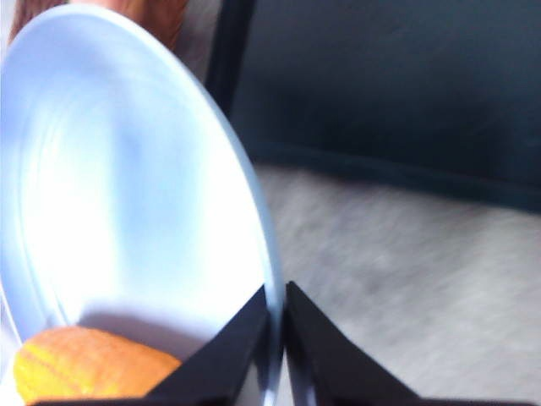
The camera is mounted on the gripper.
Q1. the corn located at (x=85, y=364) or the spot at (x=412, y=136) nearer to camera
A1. The corn located at (x=85, y=364)

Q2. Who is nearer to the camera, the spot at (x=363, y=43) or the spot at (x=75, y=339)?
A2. The spot at (x=75, y=339)

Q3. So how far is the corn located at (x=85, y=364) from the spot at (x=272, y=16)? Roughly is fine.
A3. 23 centimetres

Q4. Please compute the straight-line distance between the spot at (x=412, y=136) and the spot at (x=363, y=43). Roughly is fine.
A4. 6 centimetres

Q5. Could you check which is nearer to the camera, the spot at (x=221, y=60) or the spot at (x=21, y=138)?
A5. The spot at (x=21, y=138)

